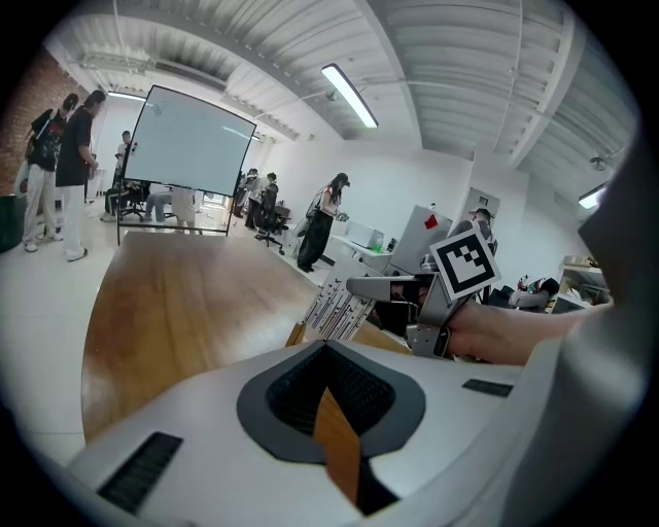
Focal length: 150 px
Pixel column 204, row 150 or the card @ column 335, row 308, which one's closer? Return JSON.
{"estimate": "card @ column 335, row 308"}
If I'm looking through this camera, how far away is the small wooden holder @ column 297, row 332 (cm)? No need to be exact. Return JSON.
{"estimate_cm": 26}
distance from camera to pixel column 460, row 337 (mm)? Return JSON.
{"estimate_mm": 136}
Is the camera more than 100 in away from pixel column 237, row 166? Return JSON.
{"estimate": false}
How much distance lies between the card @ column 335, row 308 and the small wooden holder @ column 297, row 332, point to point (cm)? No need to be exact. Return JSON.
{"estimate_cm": 9}
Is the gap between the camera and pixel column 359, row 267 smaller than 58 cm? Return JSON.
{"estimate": true}
